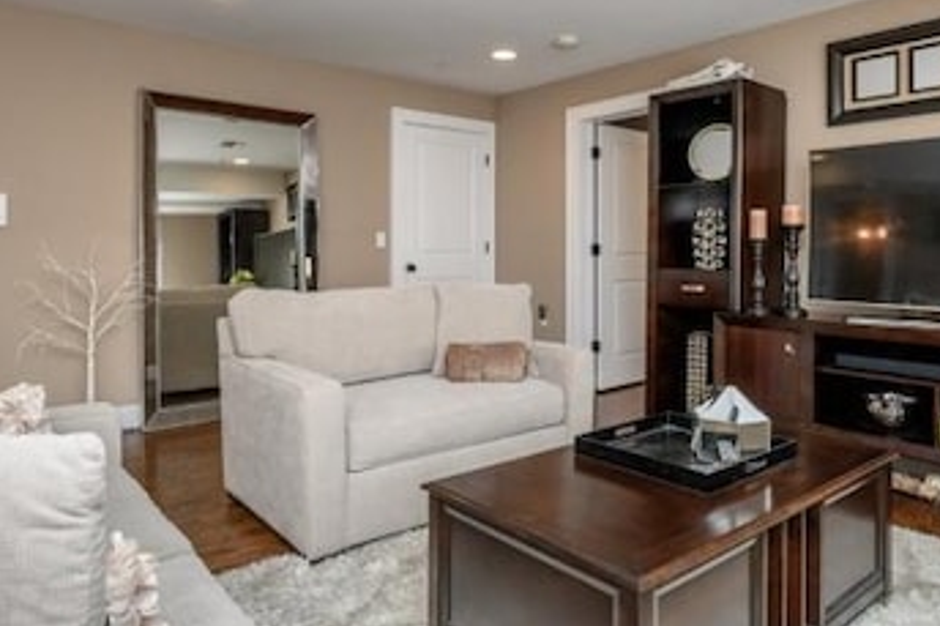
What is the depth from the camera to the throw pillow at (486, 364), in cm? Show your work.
Edge pixels: (443, 362), (530, 362)
Physical span across the view ≈ 37.5 cm
Span in pixels = 530 − 443 = 87 px
Focal length ≈ 690 px
Distance from the camera = focal length × physical span ÷ span in pixels = 690 × 37.5 ÷ 87 = 297.4 cm
